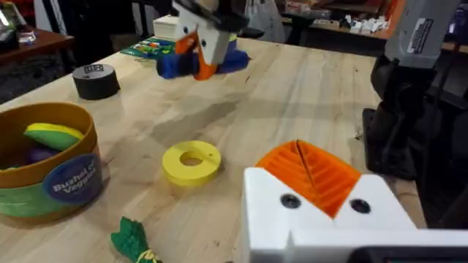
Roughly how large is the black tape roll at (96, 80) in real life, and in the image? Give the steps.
Real size ≈ 8.5 cm
Edge pixels: (76, 87), (116, 75)
Apparent size = √((116 − 76)² + (87 − 75)²) = 42 px
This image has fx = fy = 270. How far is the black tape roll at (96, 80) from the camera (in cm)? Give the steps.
Distance from the camera = focal length × real size ÷ apparent size = 270 × 8.5 ÷ 42 = 54.6 cm
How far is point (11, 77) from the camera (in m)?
2.734
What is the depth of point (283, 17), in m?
1.847
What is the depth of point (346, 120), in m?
0.541
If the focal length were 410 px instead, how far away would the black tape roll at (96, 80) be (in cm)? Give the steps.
Distance from the camera = focal length × real size ÷ apparent size = 410 × 8.5 ÷ 42 = 83.0 cm
